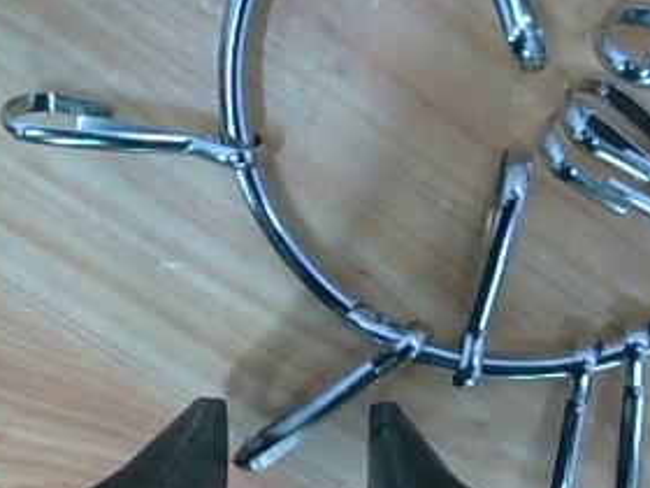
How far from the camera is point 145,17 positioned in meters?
0.134

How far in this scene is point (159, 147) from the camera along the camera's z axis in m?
0.139

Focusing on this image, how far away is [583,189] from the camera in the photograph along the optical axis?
130mm

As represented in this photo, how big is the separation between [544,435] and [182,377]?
62mm

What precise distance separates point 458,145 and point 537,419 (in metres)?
0.047

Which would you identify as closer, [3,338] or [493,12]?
[493,12]

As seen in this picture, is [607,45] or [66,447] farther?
[66,447]

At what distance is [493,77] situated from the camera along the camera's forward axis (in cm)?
12.7

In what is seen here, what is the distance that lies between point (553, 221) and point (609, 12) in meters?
0.030

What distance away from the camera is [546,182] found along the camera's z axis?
0.430 ft

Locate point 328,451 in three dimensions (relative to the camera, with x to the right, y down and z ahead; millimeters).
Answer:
(1, 36, 155)

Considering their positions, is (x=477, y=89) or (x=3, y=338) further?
(x=3, y=338)

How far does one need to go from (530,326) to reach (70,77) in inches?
3.16

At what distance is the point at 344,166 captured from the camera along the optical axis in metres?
0.136

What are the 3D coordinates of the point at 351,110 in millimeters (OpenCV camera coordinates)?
(4, -19, 133)

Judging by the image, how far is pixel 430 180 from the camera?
0.134 meters

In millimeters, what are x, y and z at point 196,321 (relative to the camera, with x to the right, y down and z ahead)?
(-22, 13, 151)

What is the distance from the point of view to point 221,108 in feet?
0.437

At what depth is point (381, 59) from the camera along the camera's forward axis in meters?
0.130

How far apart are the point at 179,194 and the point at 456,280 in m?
0.045

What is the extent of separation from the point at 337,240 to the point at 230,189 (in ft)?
0.060
